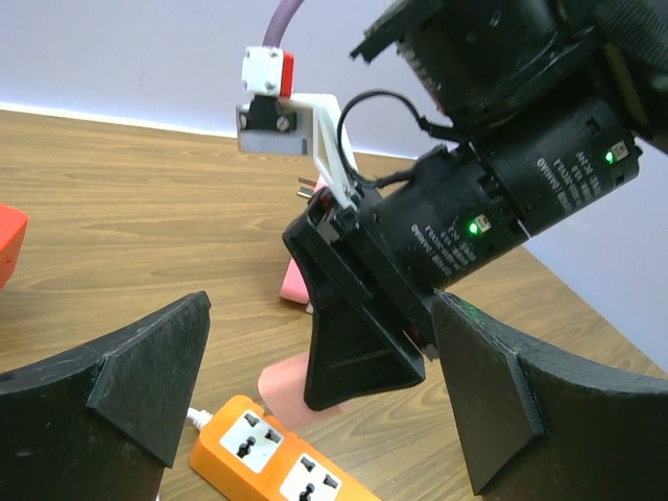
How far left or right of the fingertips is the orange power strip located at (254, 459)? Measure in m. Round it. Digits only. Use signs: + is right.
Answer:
-0.05
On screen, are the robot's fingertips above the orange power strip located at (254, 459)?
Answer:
yes
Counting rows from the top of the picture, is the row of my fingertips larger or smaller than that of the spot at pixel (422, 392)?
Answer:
smaller
